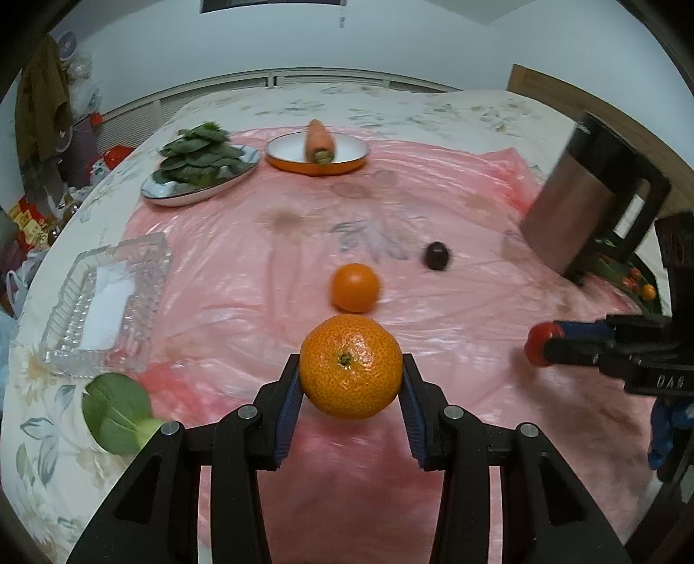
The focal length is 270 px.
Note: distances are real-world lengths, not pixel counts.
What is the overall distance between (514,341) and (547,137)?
97.0 centimetres

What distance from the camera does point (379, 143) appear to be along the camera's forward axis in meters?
0.454

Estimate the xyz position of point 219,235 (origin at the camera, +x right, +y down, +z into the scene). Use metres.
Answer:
(-0.130, -0.057, 0.241)

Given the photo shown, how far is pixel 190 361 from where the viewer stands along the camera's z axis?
162 mm

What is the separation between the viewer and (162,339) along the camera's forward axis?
17.0cm

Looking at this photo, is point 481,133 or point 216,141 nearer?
point 216,141

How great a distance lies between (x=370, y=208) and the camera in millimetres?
298

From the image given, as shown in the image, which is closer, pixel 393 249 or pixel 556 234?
pixel 393 249

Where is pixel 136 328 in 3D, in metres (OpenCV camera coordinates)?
(-0.167, 0.028, 0.159)

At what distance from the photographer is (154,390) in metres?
0.144

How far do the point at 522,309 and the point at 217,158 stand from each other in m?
0.389

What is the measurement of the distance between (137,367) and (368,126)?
25.21 inches

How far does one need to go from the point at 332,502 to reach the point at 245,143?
51.9 centimetres

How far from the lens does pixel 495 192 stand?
1.275ft

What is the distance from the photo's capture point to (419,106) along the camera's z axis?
871mm

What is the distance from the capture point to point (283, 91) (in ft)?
2.764

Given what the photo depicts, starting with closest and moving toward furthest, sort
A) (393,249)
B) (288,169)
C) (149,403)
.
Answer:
(149,403) → (393,249) → (288,169)
